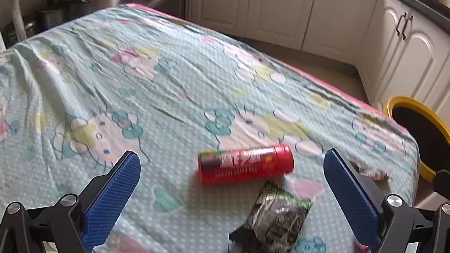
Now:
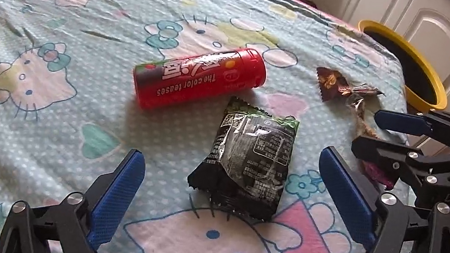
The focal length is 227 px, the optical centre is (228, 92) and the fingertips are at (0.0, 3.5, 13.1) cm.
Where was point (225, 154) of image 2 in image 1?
[257, 223]
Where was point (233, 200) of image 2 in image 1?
[257, 252]
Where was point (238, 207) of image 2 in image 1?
out of view
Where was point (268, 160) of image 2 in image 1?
[284, 228]
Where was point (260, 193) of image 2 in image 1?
[275, 250]
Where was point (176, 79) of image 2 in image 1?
[229, 168]
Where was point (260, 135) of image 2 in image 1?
[282, 212]
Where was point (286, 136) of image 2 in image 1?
[300, 214]
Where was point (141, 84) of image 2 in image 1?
[203, 168]
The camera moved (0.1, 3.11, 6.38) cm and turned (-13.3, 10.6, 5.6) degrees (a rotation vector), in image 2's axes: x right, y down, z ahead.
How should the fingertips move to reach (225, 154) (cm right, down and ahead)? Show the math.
Same point in image 1: (257, 223)
Lens distortion: too large to triangulate
Depth by eye: about 12.0 cm
Right of the camera = (x - centre x) * depth / focal length = (225 - 228) * 12.0 / 227 = -0.2 cm
Down from the camera = (y - centre y) * depth / focal length = (154 - 92) * 12.0 / 227 = 3.3 cm
From the fingertips = (right, down, depth) - fingertips = (-0.2, 3.3, 12.0) - (0.0, 3.5, 13.1) = (-0.2, -0.2, -1.1) cm
Is that point where the fingertips would close? yes
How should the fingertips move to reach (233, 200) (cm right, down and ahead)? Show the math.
Same point in image 1: (257, 252)
Lens distortion: too large to triangulate
Depth by eye: about 11.3 cm
Right of the camera: about 0.2 cm
Down from the camera: about 5.9 cm
From the fingertips = (right, down, depth) - fingertips = (0.2, 5.9, 11.3) - (0.0, 3.5, 13.1) = (0.2, 2.4, -1.8) cm
Is that point where the fingertips would close? no
